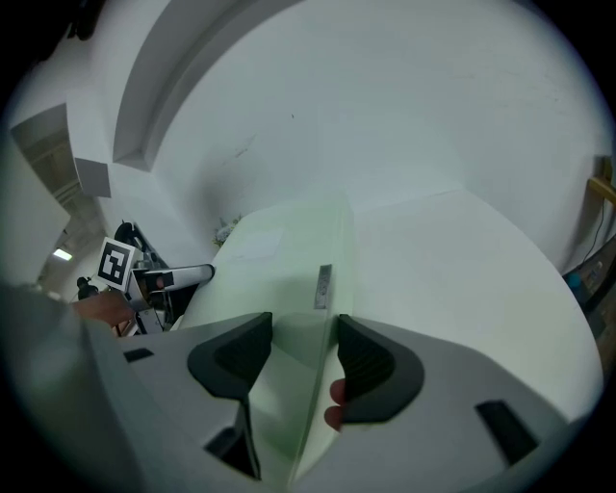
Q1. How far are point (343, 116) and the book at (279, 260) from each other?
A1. 0.324 m.

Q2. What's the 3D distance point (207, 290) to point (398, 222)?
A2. 0.365 m.

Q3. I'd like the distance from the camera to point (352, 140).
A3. 0.274 m.

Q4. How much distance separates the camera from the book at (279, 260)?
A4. 0.156 m.

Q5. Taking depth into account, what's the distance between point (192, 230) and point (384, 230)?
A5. 0.825 m.

